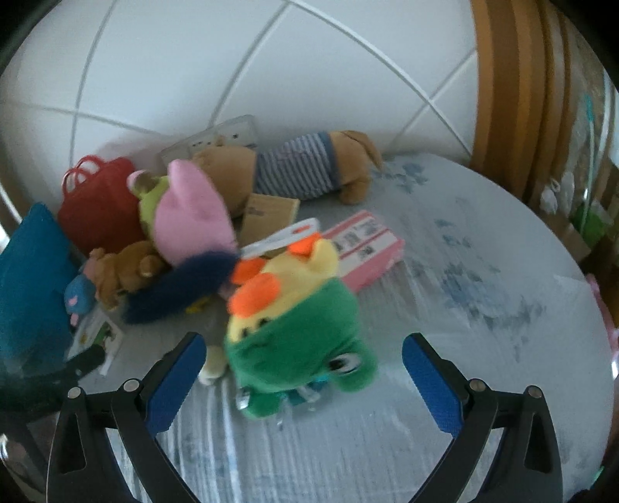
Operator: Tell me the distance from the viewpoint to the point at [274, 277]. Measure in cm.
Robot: About 18.9 cm from the camera.
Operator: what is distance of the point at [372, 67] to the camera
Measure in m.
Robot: Its depth is about 0.385 m.
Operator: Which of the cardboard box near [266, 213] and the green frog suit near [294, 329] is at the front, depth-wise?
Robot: The green frog suit is closer.
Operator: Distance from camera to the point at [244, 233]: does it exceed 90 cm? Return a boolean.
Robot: False
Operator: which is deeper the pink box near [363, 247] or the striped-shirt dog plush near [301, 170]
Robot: The striped-shirt dog plush, I'd say.
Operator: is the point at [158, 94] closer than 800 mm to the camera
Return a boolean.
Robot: True
